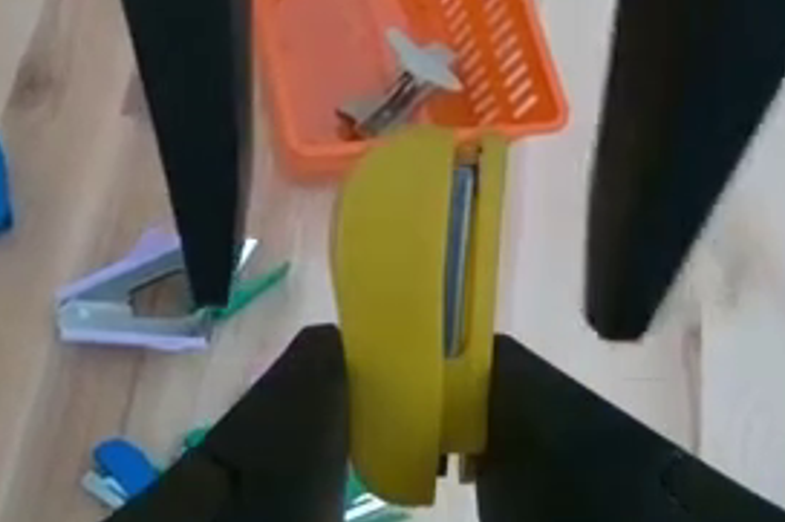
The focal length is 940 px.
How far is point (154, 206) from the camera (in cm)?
37.0
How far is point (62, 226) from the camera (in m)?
0.36
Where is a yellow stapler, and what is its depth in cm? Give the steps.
Position in the image: (408, 266)
Edges: (395, 506), (426, 126)
Size in the image = sqrt((426 - 395)^2 + (506 - 126)^2) = 381 px
True size: about 3.9 cm
Distance = focal length * true size / size in the image = 940 * 3.9 / 381 = 9.6 cm
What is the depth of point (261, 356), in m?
0.36
